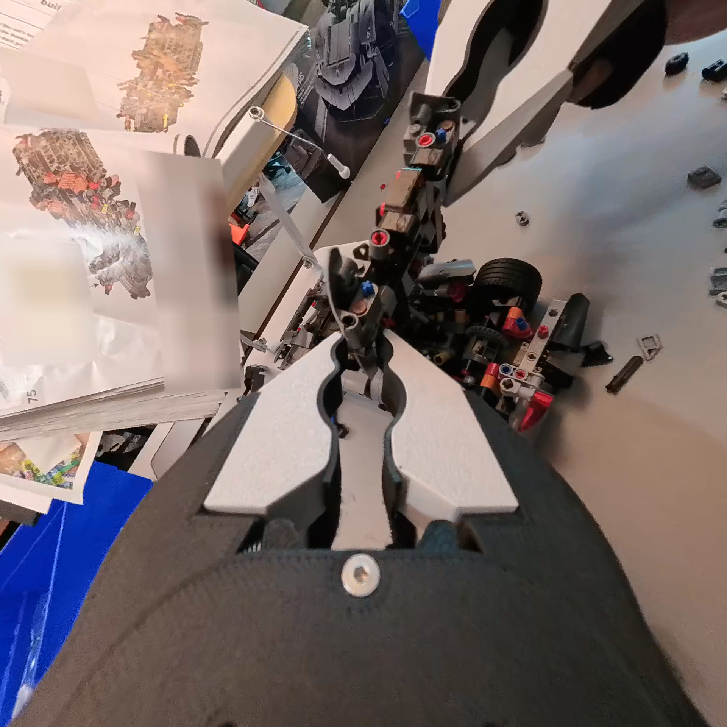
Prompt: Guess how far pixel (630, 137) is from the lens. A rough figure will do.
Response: about 9 inches

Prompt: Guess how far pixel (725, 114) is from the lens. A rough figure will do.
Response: about 8 inches

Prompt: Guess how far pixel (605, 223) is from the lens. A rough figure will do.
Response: about 9 inches

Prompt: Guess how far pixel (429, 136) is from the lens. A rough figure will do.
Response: about 5 inches

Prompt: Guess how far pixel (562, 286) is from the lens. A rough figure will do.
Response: about 9 inches

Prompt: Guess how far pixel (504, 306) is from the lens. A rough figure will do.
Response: about 8 inches

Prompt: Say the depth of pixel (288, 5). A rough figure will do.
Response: about 16 inches

